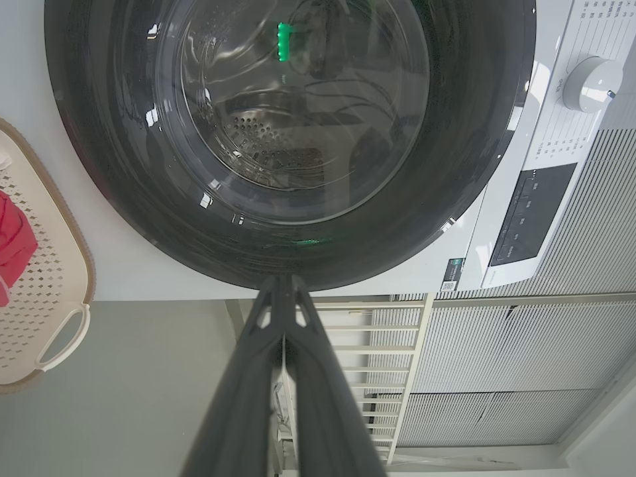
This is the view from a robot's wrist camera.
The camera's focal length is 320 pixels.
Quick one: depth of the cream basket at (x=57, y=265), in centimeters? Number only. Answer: 46.8
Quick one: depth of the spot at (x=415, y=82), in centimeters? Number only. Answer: 39.3
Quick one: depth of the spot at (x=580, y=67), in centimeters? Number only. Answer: 38.9
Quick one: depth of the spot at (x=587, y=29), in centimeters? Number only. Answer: 37.2
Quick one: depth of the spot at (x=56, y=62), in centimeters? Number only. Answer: 30.7
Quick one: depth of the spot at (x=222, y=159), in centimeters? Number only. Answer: 45.5
